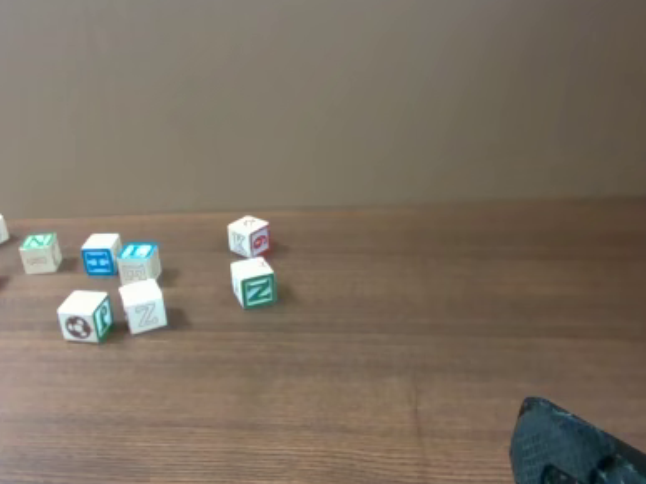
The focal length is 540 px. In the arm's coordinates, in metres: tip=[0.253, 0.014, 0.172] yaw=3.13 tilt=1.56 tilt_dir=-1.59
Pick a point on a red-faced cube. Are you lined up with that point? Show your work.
Red-faced cube: pixel (247, 232)
Going straight down, the gripper lands: below the image
Offset right in the image ≈ -0.016 m
Offset up in the image ≈ 0.398 m
Image right, in the arm's axes = (cos(yaw), sin(yaw)) = (cos(3.13), sin(3.13)) = (-1.000, 0.012)
Image up, in the arm's axes = (-sin(yaw), cos(yaw)) = (-0.012, -1.000)
Move = offset right × image right + offset up × image up = -0.016 × (-1.000, 0.012) + 0.398 × (-0.012, -1.000) = (0.011, -0.398) m
Goal = tip + move = (0.253, 0.014) + (0.011, -0.398) = (0.264, -0.384) m
Distance to move = √(0.011² + (-0.398)²) = 0.398 m
Lined up (within 0.02 m)? 0.398 ≥ 0.02, so no
